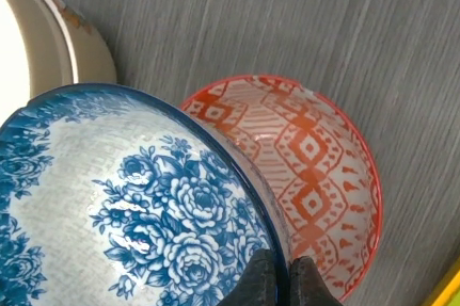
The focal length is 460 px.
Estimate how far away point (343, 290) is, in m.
0.201
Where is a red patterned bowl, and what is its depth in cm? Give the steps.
Position in the image: (289, 129)
Edges: (238, 76), (371, 257)
Apparent size = sqrt((371 - 238)^2 + (257 - 76)^2) = 225 px
Real size ≈ 9.9 cm
Depth = focal length * real size / apparent size = 460 * 9.9 / 225 = 20.2 cm
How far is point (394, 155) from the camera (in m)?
0.241
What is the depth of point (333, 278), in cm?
19.8
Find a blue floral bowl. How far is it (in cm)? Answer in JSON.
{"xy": [129, 215], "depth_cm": 18.2}
